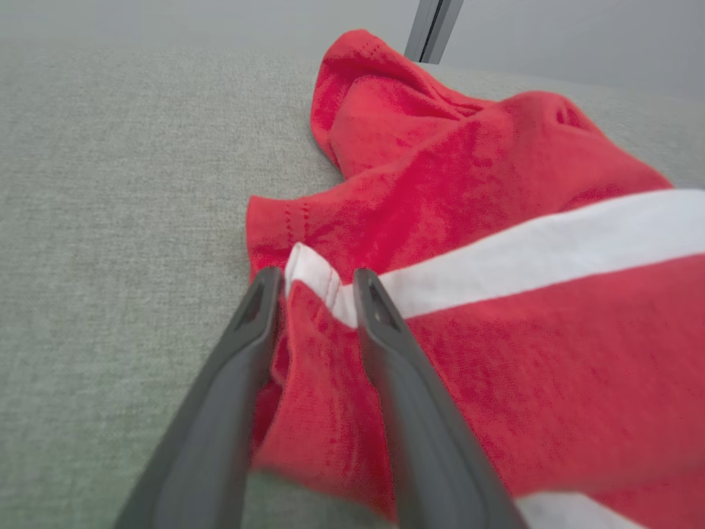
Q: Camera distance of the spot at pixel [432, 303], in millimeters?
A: 100
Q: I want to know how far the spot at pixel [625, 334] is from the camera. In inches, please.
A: 3.5
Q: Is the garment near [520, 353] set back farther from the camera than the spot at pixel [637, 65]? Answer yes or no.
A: No.
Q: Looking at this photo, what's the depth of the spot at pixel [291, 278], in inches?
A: 4.0
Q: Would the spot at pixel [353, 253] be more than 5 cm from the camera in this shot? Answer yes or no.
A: Yes.
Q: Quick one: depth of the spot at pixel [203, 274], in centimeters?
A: 11.5
